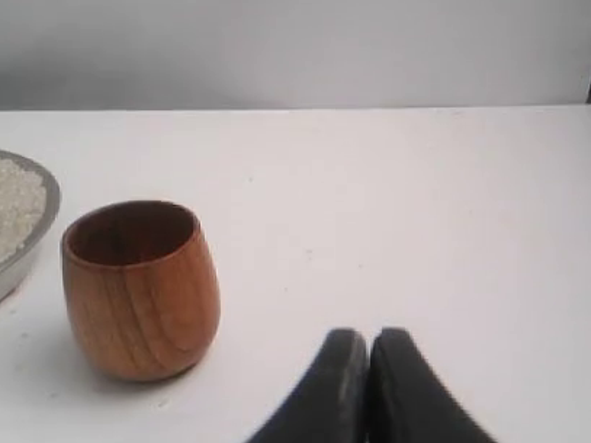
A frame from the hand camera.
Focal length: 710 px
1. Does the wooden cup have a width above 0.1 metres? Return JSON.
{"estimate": false}
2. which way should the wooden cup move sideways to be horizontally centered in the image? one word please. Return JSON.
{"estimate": "right"}
